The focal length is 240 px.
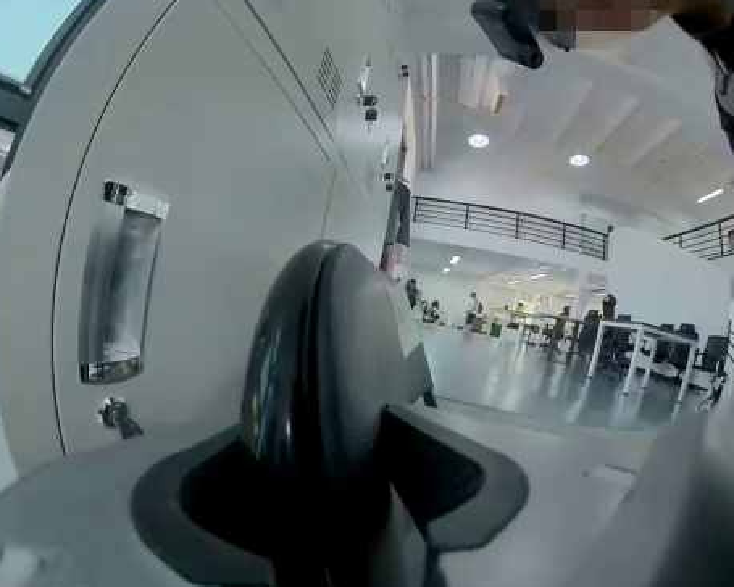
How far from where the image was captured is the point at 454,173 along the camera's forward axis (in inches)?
270.28

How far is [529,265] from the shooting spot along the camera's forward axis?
21.944 feet

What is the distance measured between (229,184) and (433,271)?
300.19 inches

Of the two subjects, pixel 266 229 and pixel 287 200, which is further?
pixel 287 200

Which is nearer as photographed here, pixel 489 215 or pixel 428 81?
pixel 428 81

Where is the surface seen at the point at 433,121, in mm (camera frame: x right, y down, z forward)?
(1718, -4109, 5176)

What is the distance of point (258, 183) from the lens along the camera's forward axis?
17.9cm

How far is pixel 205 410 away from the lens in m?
0.164

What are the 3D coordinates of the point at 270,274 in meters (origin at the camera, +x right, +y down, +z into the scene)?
(-0.094, -0.018, 0.225)

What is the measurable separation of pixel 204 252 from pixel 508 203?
27.051ft

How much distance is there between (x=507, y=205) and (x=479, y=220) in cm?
93.9

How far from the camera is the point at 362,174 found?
1.540ft

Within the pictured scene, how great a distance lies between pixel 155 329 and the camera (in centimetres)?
11.2

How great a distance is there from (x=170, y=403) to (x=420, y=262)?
766.3 cm

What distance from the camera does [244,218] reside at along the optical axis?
173 mm

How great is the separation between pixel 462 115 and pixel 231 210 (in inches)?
285.02

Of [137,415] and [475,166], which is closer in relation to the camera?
[137,415]

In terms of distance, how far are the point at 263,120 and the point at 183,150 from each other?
0.287ft

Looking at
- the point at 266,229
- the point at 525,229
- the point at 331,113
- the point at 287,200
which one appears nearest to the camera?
the point at 266,229

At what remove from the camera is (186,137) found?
0.103m

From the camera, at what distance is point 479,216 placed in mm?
6940

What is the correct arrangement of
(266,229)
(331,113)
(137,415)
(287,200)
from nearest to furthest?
(137,415) < (266,229) < (287,200) < (331,113)

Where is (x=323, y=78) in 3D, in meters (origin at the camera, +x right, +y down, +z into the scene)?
(-0.044, -0.264, 0.235)
